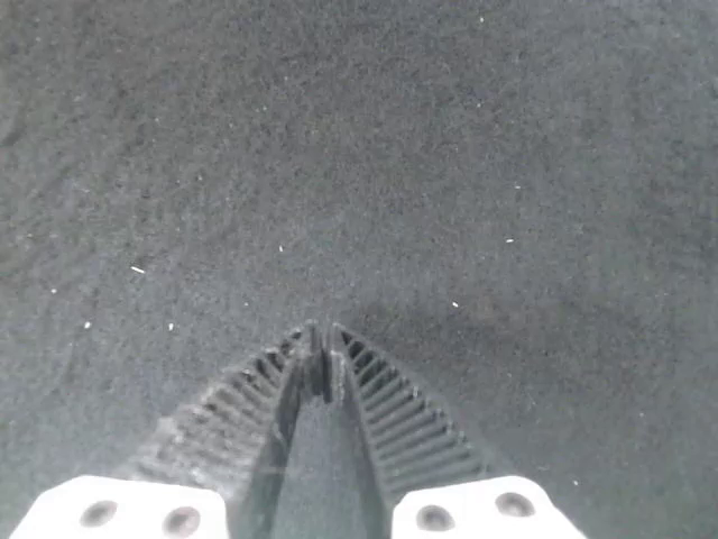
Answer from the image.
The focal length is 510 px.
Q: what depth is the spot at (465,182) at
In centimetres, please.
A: About 14.2 cm
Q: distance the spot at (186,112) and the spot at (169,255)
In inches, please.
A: About 1.6 in
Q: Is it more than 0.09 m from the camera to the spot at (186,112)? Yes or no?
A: Yes
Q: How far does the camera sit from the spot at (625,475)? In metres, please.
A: About 0.137 m
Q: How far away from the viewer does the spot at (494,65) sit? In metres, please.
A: About 0.144 m
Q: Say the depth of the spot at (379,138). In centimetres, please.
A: About 14.4 cm
